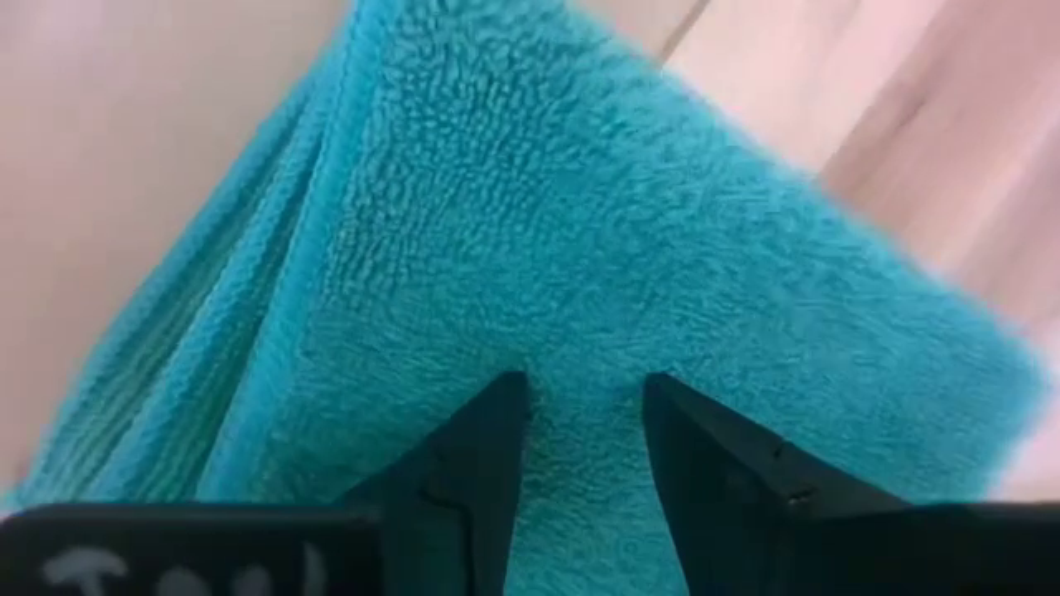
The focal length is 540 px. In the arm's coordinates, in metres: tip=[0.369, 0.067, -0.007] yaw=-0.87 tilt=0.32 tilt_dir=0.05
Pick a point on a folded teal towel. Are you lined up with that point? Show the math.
Folded teal towel: at (582, 356)
Where the gripper would land: (579, 389)
Gap right in the picture ≈ 0.000 m
Gap up in the picture ≈ 0.008 m
Picture right, in the arm's axes = (cos(yaw), sin(yaw)) = (cos(-0.87), sin(-0.87)) = (0.645, -0.764)
Picture up, in the arm's axes = (-sin(yaw), cos(yaw)) = (0.764, 0.645)
Move = gap right * picture right + gap up * picture up = 0.000 * (0.645, -0.764) + 0.008 * (0.764, 0.645) = (0.006, 0.005) m
Target = tip + move = (0.369, 0.067) + (0.006, 0.005) = (0.375, 0.072) m
Length of the move = sqrt(0.006^2 + 0.005^2) = 0.008 m
Lined up (within 0.02 m)? 0.008 < 0.02, so yes
